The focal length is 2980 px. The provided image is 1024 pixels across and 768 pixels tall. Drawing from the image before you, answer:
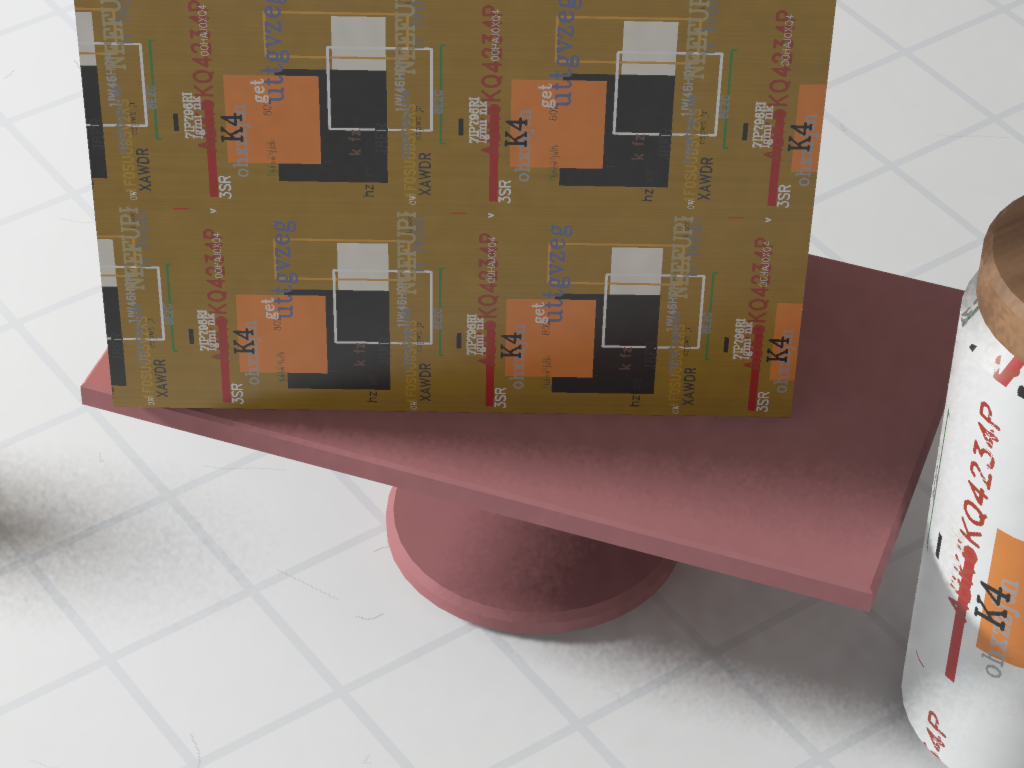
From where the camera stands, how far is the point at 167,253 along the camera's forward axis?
0.703m

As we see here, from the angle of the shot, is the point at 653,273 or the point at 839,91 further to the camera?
the point at 839,91

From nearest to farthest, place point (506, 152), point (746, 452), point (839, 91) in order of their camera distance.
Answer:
point (506, 152)
point (746, 452)
point (839, 91)

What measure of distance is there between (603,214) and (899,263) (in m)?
0.220

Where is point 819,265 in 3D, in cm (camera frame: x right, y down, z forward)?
(8.1, -3.1, 78.3)

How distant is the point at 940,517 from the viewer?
2.307ft

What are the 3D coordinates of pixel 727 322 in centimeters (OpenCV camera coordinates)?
(5.2, -1.5, 71.7)

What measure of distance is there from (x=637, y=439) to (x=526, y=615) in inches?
2.66

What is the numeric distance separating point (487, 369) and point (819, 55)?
120mm

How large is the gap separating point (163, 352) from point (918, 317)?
19.5 centimetres

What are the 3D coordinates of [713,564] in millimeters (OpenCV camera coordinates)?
(48, 43, 707)

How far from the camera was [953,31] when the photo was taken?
3.223 ft

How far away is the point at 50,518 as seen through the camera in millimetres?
806

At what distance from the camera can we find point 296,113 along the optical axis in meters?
0.675

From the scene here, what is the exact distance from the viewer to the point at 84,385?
0.744 m

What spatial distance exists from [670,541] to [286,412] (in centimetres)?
10.3

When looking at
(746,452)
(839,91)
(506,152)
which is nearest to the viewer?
(506,152)

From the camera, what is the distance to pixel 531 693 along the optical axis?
0.763 metres

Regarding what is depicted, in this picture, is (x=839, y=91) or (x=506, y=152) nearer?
(x=506, y=152)

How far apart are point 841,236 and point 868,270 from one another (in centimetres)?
12.1

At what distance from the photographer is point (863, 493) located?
71.9cm

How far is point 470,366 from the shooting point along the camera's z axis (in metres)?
0.727
